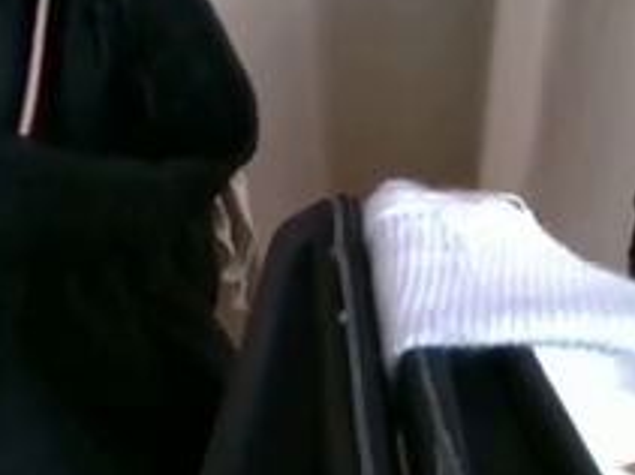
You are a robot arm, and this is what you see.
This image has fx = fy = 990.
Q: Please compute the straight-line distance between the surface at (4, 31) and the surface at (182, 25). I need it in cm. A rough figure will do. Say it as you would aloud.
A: Seven centimetres
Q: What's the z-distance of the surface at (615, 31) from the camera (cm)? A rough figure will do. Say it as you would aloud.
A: Seventy-eight centimetres
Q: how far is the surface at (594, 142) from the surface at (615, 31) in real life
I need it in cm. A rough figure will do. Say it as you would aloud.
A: Twelve centimetres
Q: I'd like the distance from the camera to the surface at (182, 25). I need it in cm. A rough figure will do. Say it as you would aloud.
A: Forty-one centimetres
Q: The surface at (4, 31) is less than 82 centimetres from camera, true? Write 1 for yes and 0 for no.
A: 1
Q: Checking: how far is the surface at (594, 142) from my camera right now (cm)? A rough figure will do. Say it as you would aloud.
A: Eighty-seven centimetres
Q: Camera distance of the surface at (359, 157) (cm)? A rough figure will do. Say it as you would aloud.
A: Eighty-two centimetres
